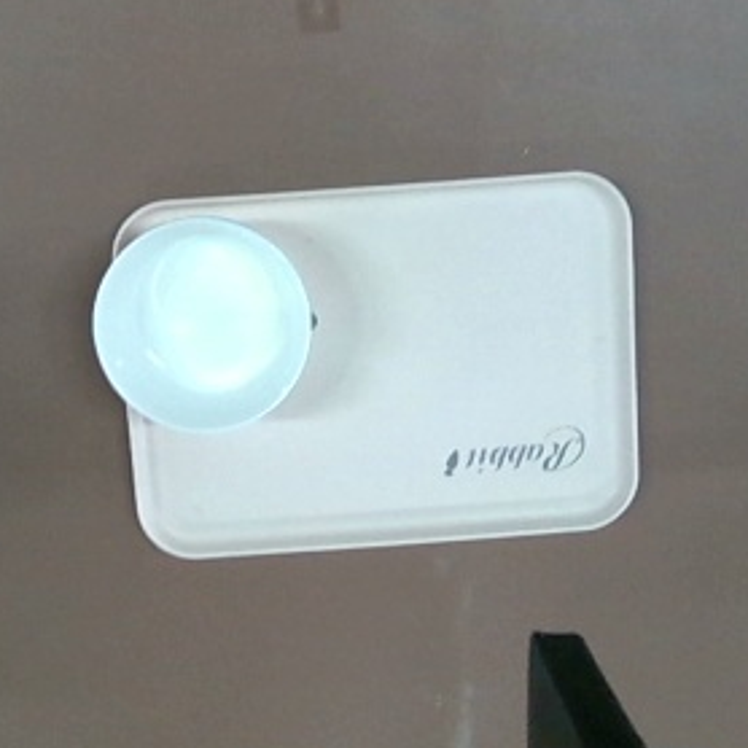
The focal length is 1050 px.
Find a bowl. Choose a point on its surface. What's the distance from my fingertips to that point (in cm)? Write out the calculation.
Where the fingertips would meet: at (225, 656), depth: about 16.4 cm
Bowl: at (203, 316), depth: about 61.0 cm
Forward = object depth - fingertip depth = 61.0 - 16.4 = 44.6 cm
Right of the fingertips: about -4.1 cm
Down from the fingertips: about -3.1 cm
Total distance = sqrt(forward^2 + right^2 + down^2) = sqrt(44.6^2 + (-4.1)^2 + (-3.1)^2) = 44.9 cm
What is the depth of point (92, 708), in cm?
66.0
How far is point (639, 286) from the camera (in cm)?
62.6
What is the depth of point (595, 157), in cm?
61.6
